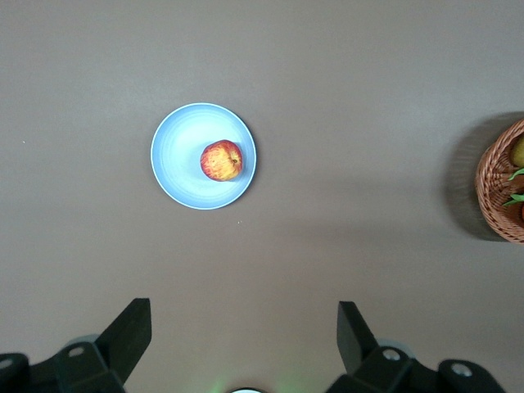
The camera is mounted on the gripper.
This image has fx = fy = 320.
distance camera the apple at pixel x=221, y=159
54.7 cm.
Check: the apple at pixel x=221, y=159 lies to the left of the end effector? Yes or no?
Yes.
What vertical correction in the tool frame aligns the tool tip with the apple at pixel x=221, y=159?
Up: 9.8 cm.
